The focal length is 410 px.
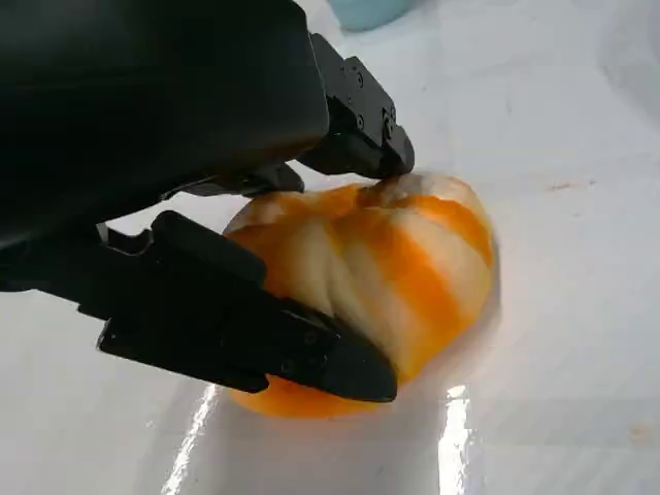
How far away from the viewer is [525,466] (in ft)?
0.350

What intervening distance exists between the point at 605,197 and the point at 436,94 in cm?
11.4

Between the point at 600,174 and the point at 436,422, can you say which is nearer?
the point at 436,422

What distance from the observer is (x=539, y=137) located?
17.5 centimetres

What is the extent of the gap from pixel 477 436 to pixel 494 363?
0.023 m

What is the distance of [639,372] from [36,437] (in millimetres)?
245

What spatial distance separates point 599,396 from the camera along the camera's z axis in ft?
0.364

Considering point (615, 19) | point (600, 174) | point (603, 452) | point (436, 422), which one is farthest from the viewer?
point (615, 19)

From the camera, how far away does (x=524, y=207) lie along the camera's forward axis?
0.516ft

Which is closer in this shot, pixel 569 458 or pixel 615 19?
pixel 569 458

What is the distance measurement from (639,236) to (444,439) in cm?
9.4

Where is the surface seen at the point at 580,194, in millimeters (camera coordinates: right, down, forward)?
(92, -21, 152)

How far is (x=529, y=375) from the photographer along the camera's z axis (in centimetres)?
12.1

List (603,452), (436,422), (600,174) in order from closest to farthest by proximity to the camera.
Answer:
(603,452)
(436,422)
(600,174)

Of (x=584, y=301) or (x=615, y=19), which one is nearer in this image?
(x=584, y=301)

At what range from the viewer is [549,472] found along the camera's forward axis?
0.104m

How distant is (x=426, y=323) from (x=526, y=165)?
90 millimetres

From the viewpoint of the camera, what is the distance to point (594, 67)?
19.1 centimetres

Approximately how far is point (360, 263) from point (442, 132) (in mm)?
111

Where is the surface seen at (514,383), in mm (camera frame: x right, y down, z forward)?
(53, 40, 121)

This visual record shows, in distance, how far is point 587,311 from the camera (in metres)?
0.127

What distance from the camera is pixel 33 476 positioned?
0.580ft

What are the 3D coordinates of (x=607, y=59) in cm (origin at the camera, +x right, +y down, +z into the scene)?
(13.0, -9.1, 19.1)
